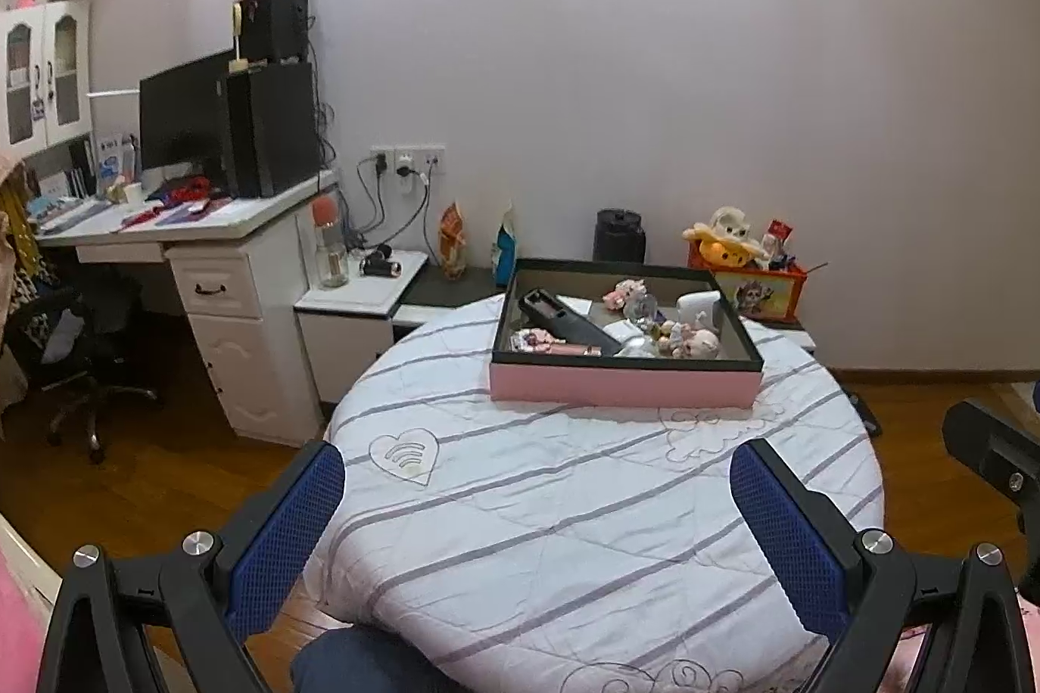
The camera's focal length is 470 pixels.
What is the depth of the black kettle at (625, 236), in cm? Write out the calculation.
Physical size ≈ 15.0 cm
Edges: (594, 234), (645, 238)
Size in the image = sqrt((645 - 594)^2 + (238 - 234)^2) = 51 px
Depth = focal length * physical size / size in the image = 470 * 15.0 / 51 = 138.2 cm
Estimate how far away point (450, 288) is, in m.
1.387
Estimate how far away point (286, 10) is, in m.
0.985
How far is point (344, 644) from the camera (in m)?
0.285
